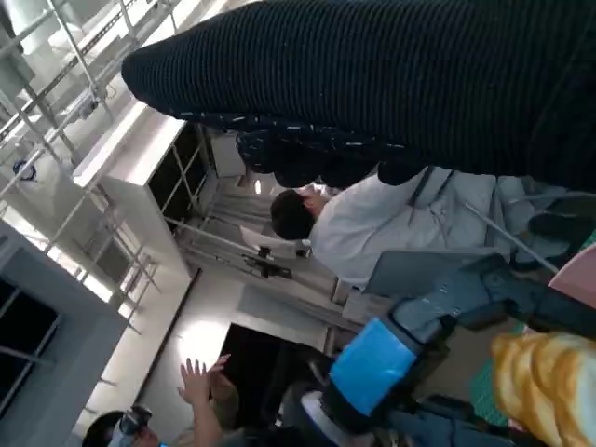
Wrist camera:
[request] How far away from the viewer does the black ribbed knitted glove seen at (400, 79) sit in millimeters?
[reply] 98 mm.
